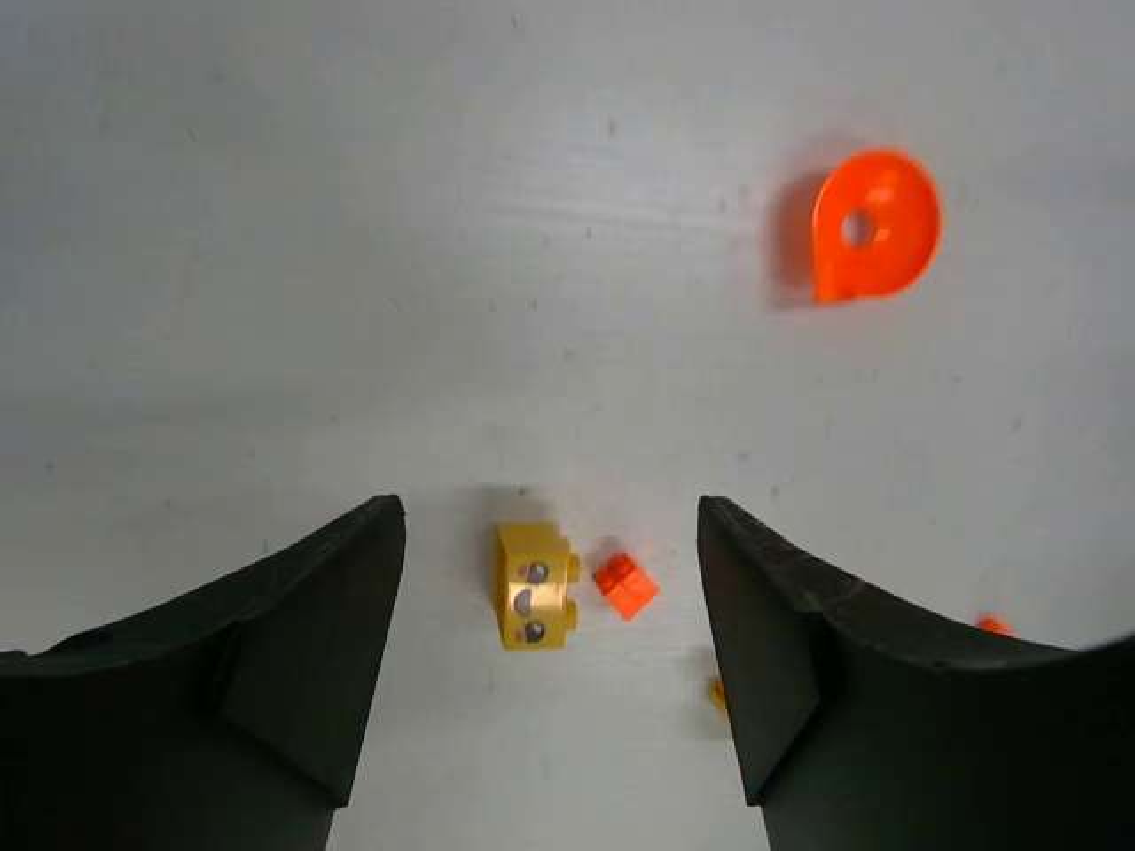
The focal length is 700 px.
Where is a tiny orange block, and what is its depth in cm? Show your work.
Location: (623, 585)
Edge pixels: (604, 564), (647, 607)
Size in the image = sqrt((647 - 604)^2 + (607 - 564)^2) = 61 px
Actual size: about 2.1 cm
Distance = focal length * actual size / size in the image = 700 * 2.1 / 61 = 24.1 cm
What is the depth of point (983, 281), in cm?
25.8
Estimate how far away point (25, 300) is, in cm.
19.7
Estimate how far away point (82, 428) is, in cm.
20.6
